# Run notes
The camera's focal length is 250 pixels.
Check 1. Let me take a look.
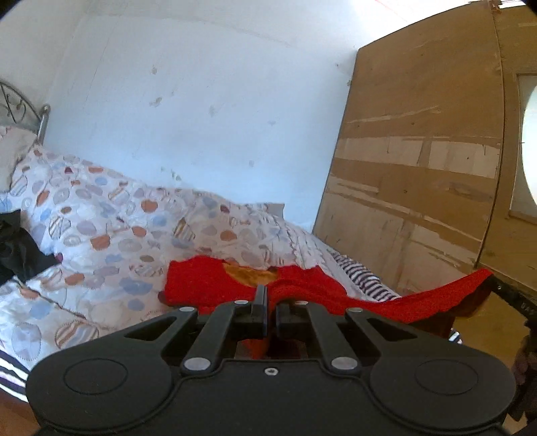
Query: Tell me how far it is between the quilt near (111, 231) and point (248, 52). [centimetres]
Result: 162
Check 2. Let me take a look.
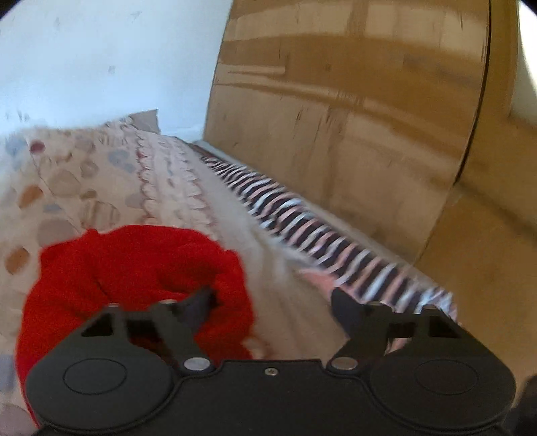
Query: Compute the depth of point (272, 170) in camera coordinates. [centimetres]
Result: 101
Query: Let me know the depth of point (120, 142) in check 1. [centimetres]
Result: 143
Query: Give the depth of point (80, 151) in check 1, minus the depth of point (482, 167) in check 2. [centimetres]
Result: 90
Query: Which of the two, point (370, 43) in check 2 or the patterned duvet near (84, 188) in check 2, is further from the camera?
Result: point (370, 43) in check 2
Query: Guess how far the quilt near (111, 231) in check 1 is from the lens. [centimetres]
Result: 60
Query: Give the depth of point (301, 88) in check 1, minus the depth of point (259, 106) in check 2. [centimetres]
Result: 67
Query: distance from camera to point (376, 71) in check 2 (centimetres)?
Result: 59
